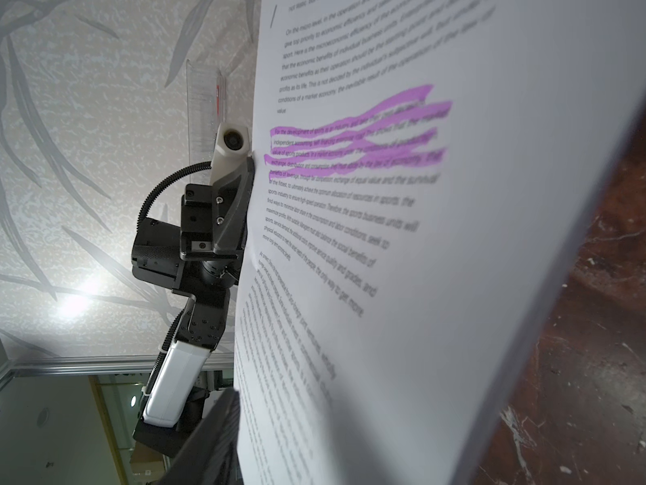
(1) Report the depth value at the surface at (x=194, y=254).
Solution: 24.7 centimeters
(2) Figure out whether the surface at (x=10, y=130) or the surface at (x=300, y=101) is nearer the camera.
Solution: the surface at (x=300, y=101)
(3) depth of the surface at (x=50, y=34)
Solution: 47.2 centimeters
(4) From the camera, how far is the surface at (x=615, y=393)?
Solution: 20.5 centimeters
